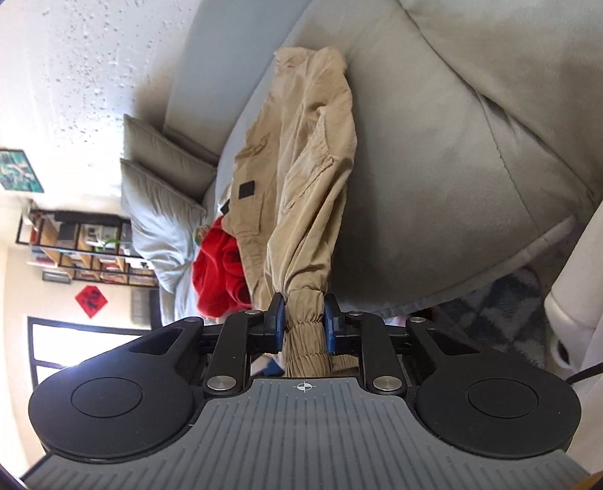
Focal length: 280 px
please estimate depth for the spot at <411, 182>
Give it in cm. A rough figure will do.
21 centimeters.

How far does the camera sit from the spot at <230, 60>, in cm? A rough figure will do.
64 centimeters.

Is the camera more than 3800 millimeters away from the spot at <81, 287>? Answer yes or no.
No.

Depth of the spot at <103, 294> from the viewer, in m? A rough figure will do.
2.69 meters.

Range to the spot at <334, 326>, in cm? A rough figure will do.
10 centimeters.

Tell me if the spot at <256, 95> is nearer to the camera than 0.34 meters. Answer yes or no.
No.

